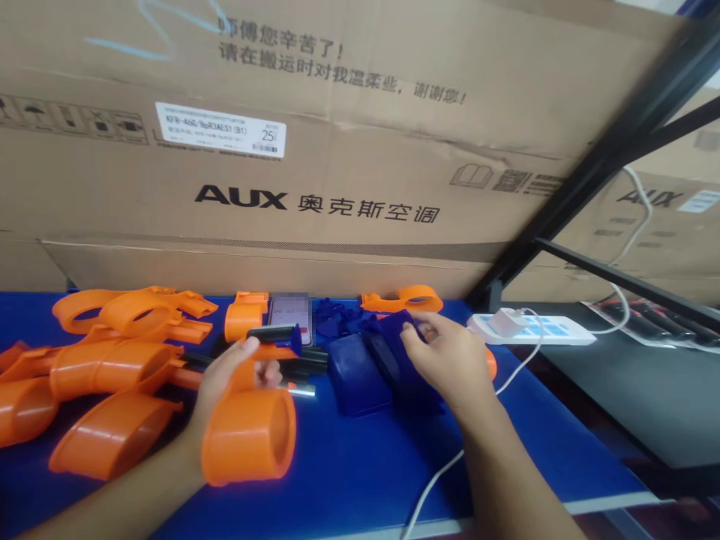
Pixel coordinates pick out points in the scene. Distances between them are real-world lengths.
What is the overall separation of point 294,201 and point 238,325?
0.26 meters

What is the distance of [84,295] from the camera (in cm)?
31.8

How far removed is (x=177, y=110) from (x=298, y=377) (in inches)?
18.22

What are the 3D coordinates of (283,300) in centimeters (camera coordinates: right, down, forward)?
(-16.4, 8.6, 49.8)

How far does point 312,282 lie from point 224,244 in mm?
206

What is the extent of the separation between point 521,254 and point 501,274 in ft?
0.23

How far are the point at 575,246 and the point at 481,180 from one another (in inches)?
12.40

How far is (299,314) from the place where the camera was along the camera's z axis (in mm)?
482

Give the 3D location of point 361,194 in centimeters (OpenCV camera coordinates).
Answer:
(0.0, -15.4, 37.1)

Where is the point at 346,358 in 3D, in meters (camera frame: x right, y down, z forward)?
(-0.023, 0.178, 0.370)

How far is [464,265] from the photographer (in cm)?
53.6

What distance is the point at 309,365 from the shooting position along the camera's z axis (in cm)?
35.1

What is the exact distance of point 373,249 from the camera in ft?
1.50

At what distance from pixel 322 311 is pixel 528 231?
43.0 cm

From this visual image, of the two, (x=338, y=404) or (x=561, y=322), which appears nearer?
(x=338, y=404)

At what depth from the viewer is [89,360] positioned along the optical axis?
0.808ft

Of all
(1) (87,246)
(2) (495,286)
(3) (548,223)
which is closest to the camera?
(1) (87,246)

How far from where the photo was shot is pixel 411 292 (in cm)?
51.5

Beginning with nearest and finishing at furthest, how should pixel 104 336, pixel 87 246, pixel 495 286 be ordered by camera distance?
1. pixel 104 336
2. pixel 87 246
3. pixel 495 286

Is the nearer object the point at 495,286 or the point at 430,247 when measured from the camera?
the point at 430,247

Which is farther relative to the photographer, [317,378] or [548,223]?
[548,223]

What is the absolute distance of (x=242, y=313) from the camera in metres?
0.35

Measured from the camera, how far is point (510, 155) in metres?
0.38
